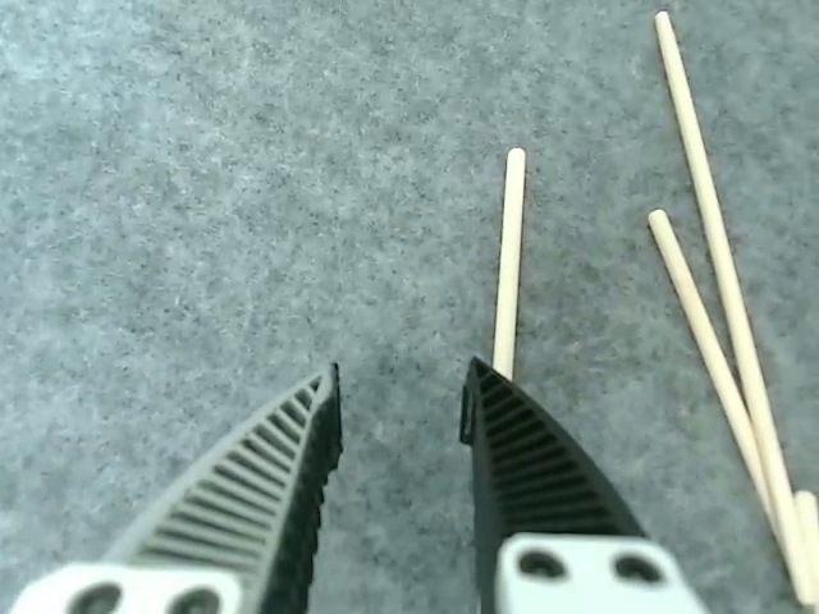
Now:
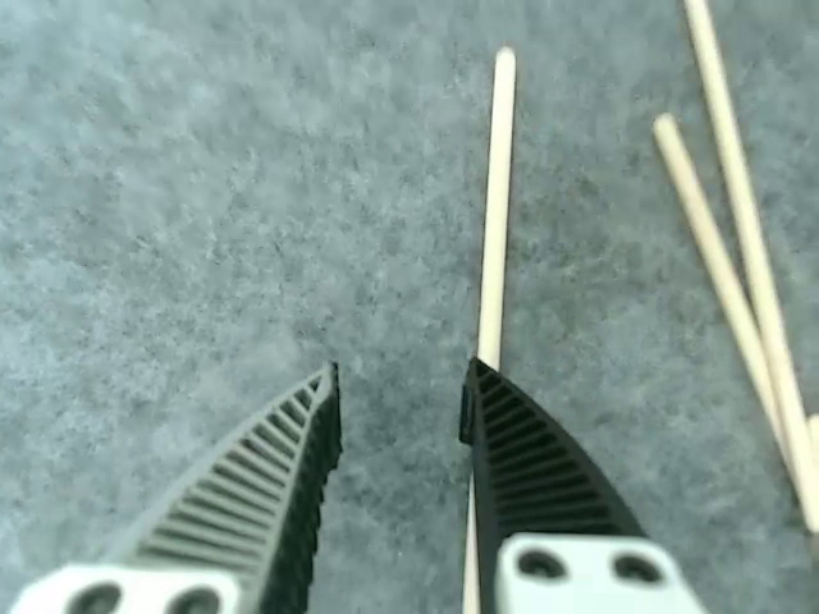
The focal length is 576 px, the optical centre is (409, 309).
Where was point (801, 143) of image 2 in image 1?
[783, 238]
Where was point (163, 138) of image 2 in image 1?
[206, 217]
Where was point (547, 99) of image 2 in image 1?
[553, 191]
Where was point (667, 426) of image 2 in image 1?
[664, 498]
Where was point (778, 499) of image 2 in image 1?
[770, 571]
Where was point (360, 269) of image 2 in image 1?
[381, 341]
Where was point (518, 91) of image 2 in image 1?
[528, 183]
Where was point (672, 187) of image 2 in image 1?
[666, 273]
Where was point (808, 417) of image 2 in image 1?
[794, 493]
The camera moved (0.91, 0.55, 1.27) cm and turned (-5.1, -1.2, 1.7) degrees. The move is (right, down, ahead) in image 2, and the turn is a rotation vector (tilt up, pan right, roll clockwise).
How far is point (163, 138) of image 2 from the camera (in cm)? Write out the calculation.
Same point in image 1: (206, 217)
Lens distortion: small
Without the rotation = (206, 217) rotated by (5.1, 1.2, -1.7) degrees = (213, 170)
Parallax in x = 213 - 163 = 50 px
Pixels from centre = 213 - 409 = -196 px
Depth = (focal length × move right - pixels from centre × move ahead) / parallax = (576 × 0.91 - (-196) × 1.27) / 50 = (524.16 - (-248.92)) / 50 = 773.08 / 50 = 15.5 cm
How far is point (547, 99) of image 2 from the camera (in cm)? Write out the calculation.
Same point in image 1: (553, 191)
Lens distortion: small
Without the rotation = (553, 191) rotated by (5.1, 1.2, -1.7) degrees = (565, 131)
Parallax in y = 131 - 99 = 32 px
Pixels from centre = 131 - 309 = -178 px
Depth = (focal length × move down - pixels from centre × move ahead) / parallax = (576 × 0.55 - (-178) × 1.27) / 32 = (316.8 - (-226.06)) / 32 = 542.86 / 32 = 17.0 cm
